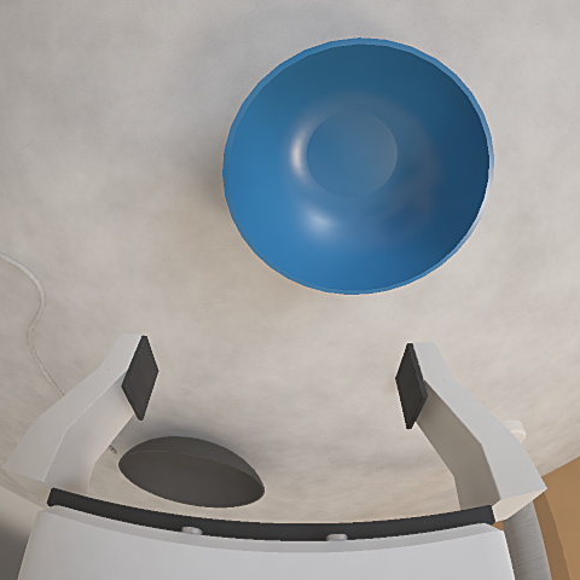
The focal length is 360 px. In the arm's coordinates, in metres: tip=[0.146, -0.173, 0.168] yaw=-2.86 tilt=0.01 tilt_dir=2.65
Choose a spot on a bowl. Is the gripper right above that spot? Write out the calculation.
Bowl: pixel (358, 166)
Spot straight below the gripper: (282, 231)
Gap right in the image ~ 0.045 m
Gap up in the image ~ 0.035 m
Image right, in the arm's axes = (cos(yaw), sin(yaw)) = (cos(-2.86), sin(-2.86)) = (-0.961, -0.278)
Image up, in the arm's axes = (-sin(yaw), cos(yaw)) = (0.278, -0.961)
Move = gap right * image right + gap up * image up = 0.045 * (-0.961, -0.278) + 0.035 * (0.278, -0.961) = (-0.034, -0.046) m
Goal = tip + move = (0.146, -0.173) + (-0.034, -0.046) = (0.112, -0.219) m
Length of the move = sqrt((-0.034)**2 + (-0.046)**2) = 0.057 m
Lined up (within 0.02 m)? 0.057 >= 0.02, so no
